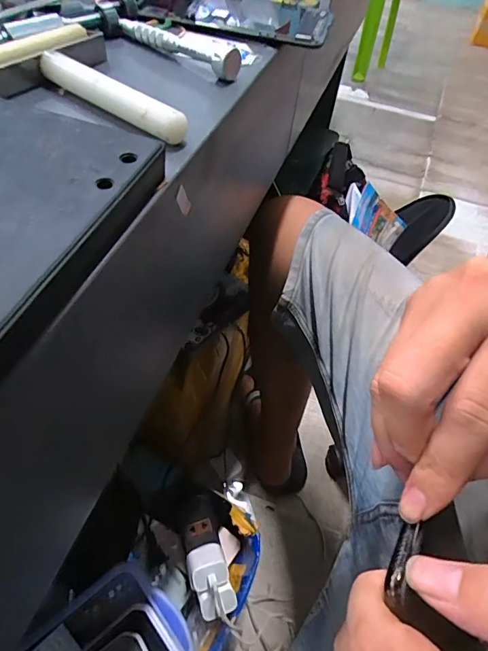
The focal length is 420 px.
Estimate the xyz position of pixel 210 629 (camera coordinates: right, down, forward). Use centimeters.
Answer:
(-4.1, 36.7, 51.3)

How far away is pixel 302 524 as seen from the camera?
775mm

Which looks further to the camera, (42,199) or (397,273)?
(397,273)

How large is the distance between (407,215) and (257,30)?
679 mm

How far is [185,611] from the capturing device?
1.751 ft

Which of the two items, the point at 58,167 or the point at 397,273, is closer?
the point at 58,167

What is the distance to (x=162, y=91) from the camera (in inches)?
10.51

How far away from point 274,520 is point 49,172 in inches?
29.90

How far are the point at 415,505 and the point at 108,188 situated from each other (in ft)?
0.587

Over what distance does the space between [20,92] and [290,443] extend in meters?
0.679

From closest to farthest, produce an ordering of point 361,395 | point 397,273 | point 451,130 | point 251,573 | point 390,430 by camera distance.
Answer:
point 390,430
point 361,395
point 397,273
point 251,573
point 451,130

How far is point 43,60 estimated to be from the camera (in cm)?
23.4

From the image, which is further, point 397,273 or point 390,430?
point 397,273

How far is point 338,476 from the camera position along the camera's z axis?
0.840m

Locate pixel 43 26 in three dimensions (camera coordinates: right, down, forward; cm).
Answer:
(-12.1, -18.1, 25.7)

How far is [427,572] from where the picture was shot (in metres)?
0.159

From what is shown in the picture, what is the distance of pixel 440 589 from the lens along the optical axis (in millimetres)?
152

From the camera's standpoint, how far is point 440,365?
164mm

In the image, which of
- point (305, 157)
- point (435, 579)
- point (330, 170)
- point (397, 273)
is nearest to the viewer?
point (435, 579)

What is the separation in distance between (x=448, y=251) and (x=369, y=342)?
0.979 metres

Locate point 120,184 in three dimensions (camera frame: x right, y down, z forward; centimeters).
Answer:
(-4.9, -5.6, 16.8)

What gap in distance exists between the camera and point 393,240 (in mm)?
1056

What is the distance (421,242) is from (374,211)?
0.127m
